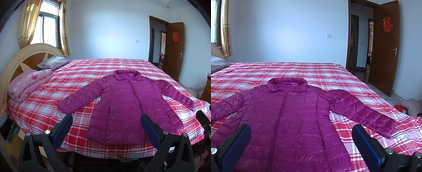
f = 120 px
What's the distance from my viewpoint to the spot at x=239, y=36?
[1] 0.64 metres
[2] 1.14 metres
[3] 3.71 metres
[4] 2.06 metres
4
Need the closer of the spot at x=245, y=33 and the spot at x=382, y=152 to the camera.
[1] the spot at x=382, y=152
[2] the spot at x=245, y=33
1
Camera distance of the brown door near x=385, y=44?
[1] 1.28 metres
[2] 2.20 metres
2
Compared with the spot at x=306, y=157, is the spot at x=283, y=72 closer to the camera?
[1] No
[2] Yes
1
Looking at this photo, what's the depth of the spot at x=214, y=77?
[1] 0.86 metres
[2] 1.30 metres
1
i need the depth for the spot at x=387, y=61
[1] 1.10 metres
[2] 2.23 metres
[3] 1.57 metres
2
